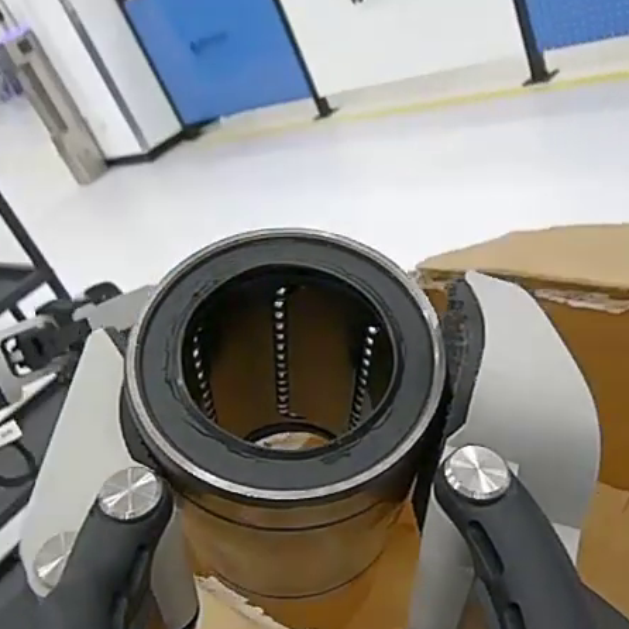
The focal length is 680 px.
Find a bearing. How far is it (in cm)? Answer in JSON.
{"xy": [281, 464], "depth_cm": 9.4}
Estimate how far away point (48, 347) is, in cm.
42.7
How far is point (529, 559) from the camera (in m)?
0.076
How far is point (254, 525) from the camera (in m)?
0.097
